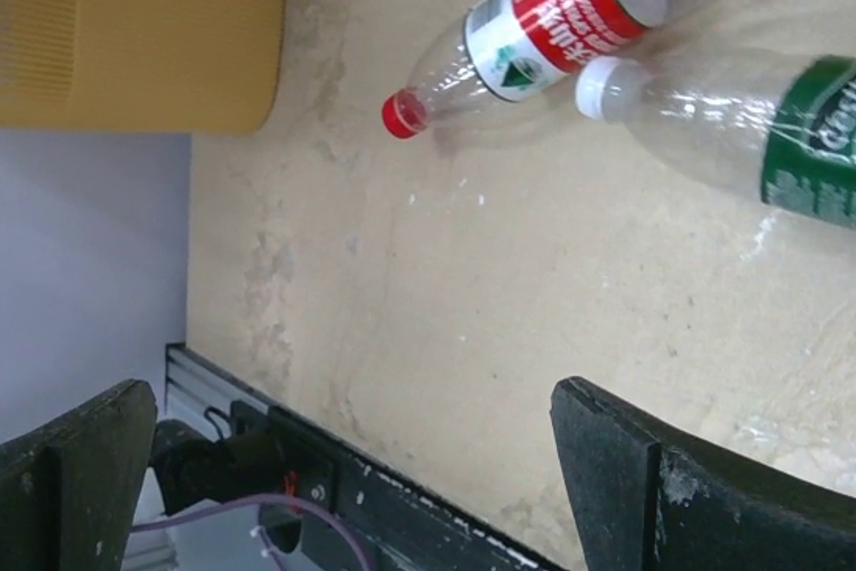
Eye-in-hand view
Between the red-label bottle at (535, 21) and the green-label bottle at (841, 128), which has the smaller pixel column number, counting from the image's left edge: the red-label bottle at (535, 21) or the green-label bottle at (841, 128)?
the red-label bottle
Using clock directions with 12 straight ahead, is the green-label bottle at (841, 128) nearer 9 o'clock or 3 o'clock for someone behind the camera facing the same way?
3 o'clock
Rotate this image 180 degrees: would the red-label bottle at (535, 21) then appear lower than the green-label bottle at (841, 128)?
yes
